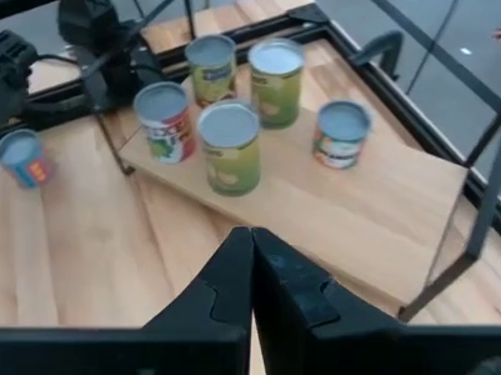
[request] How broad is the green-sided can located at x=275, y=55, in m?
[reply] ~0.061 m
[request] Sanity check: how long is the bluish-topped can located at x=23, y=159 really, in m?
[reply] ~0.086 m
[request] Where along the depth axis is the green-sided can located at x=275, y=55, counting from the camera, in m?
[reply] ~0.497 m
